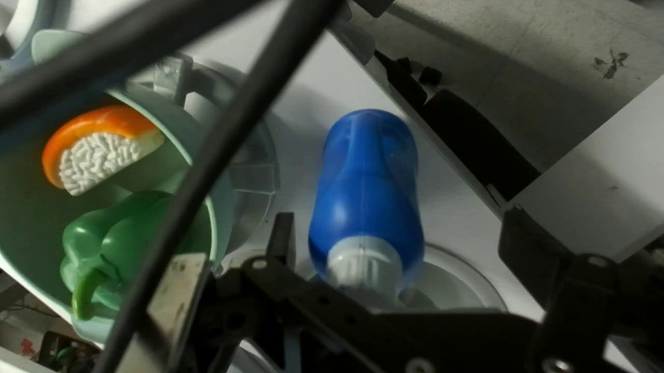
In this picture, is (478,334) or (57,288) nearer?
(478,334)

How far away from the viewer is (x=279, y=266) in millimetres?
114

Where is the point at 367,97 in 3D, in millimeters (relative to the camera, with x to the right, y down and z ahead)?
(20, -50, 210)

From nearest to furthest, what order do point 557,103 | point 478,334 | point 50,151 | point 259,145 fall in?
point 478,334 < point 50,151 < point 259,145 < point 557,103

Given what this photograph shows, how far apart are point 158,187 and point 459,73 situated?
99.4cm

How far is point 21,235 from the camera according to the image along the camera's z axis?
0.632 feet

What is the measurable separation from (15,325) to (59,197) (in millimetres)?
1936

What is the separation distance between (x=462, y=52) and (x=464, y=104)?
46.8cm

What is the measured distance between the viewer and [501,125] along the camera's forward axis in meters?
1.073

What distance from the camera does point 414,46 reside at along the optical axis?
3.416ft

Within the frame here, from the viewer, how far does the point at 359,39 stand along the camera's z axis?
241 millimetres

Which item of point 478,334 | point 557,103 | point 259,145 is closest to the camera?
point 478,334

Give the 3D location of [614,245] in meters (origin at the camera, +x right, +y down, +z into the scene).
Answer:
(0.249, 0.052, 0.335)

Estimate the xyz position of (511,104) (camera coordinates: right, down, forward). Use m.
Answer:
(0.496, -0.226, 1.052)

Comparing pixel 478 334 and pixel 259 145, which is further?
pixel 259 145

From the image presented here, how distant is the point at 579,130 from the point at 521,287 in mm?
1005

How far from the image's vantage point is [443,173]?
0.715 ft

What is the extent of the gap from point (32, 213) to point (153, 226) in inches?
2.65

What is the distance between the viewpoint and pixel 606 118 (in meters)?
1.023

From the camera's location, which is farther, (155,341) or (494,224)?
(494,224)

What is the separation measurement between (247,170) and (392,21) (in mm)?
954

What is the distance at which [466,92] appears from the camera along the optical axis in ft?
3.477

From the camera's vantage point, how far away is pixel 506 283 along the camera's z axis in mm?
238
